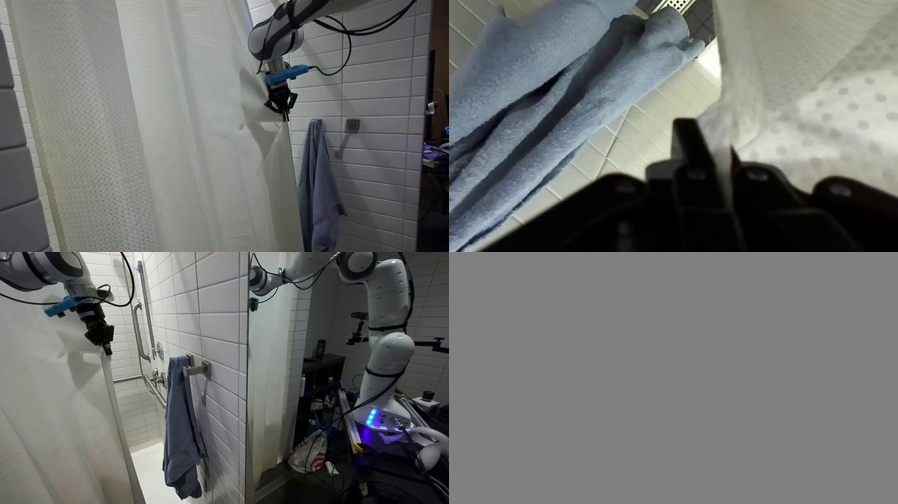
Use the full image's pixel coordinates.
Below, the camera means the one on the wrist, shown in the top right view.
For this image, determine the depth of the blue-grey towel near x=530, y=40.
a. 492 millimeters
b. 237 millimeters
a. 492 millimeters
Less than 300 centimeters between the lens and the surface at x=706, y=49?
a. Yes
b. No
a. Yes
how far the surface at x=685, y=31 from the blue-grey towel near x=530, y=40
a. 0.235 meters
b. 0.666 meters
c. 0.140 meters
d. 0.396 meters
d. 0.396 meters
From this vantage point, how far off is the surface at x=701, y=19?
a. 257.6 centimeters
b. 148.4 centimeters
b. 148.4 centimeters
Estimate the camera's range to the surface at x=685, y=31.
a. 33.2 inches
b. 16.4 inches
a. 33.2 inches
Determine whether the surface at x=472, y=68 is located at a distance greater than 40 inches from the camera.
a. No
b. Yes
a. No
